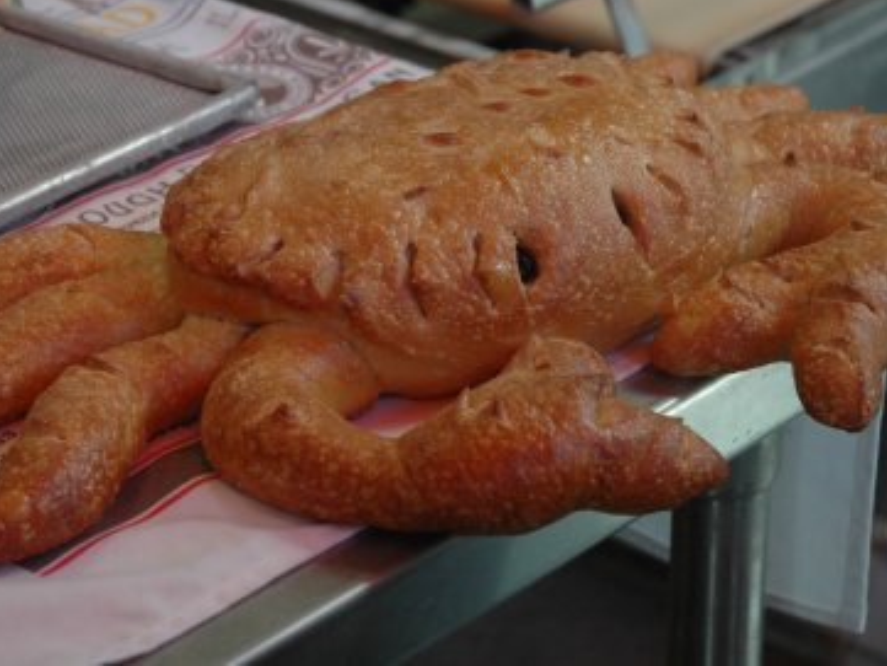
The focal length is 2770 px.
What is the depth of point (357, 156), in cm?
121.8
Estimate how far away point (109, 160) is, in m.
1.460
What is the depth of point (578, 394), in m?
1.111
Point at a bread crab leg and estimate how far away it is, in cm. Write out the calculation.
Location: (448, 453)
Endpoints: (202, 423), (723, 463)
Size in the image = √((723 − 202)² + (463 − 423)²) = 523 px
Actual size ≈ 21.0 cm
Depth = focal length × actual size / size in the image = 2770 × 21.0 / 523 = 111.2 cm
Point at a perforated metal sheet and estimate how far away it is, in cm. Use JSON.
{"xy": [40, 136], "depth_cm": 150.5}
